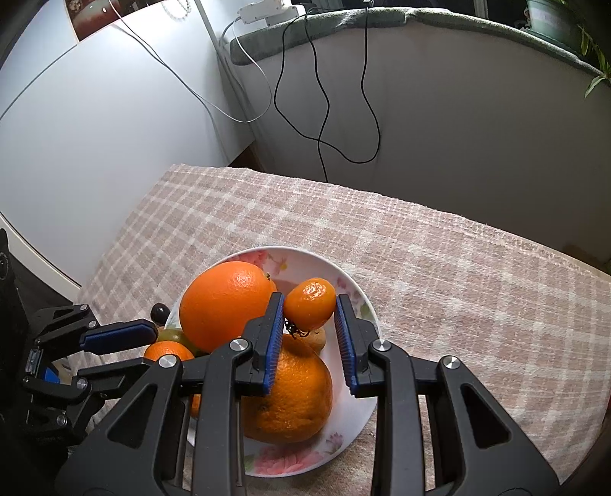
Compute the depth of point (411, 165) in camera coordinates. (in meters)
0.473 m
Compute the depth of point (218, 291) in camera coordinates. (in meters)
0.136 m
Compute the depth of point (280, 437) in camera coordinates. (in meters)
0.091 m
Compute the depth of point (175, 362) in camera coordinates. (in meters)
0.063 m
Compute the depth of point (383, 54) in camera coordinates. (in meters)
0.297 m
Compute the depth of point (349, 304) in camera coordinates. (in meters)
0.108 m
